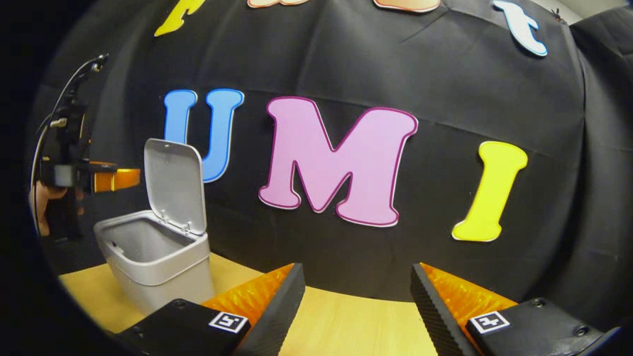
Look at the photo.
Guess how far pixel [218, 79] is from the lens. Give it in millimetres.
About 538 mm.
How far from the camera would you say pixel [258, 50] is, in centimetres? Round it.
About 50 cm.
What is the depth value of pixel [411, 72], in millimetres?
About 425 mm.
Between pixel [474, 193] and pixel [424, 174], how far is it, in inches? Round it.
About 6 in.
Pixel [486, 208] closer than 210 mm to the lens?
No.
